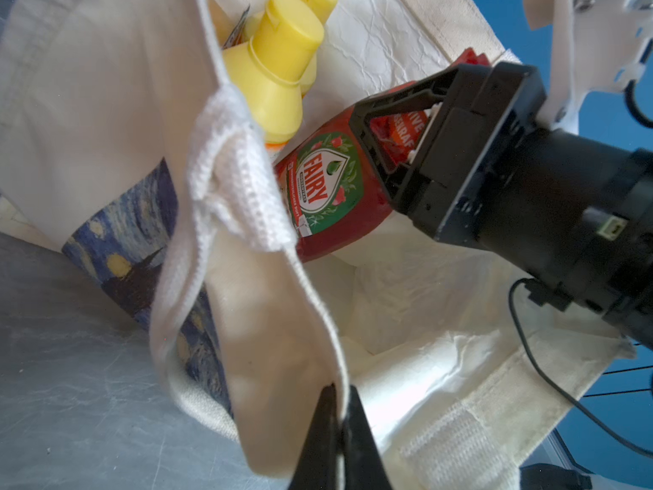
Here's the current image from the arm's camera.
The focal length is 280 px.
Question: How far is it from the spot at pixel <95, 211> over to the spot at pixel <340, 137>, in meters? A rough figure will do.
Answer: Around 0.15 m.

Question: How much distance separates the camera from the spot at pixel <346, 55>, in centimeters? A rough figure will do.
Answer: 21 cm from the camera.

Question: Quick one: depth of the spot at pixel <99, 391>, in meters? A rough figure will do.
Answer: I'd estimate 0.22 m.

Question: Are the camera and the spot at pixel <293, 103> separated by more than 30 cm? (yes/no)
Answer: No

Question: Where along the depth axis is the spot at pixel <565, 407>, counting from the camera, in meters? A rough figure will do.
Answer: 0.13 m or so.

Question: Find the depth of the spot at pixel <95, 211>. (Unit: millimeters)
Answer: It's about 163 mm away.

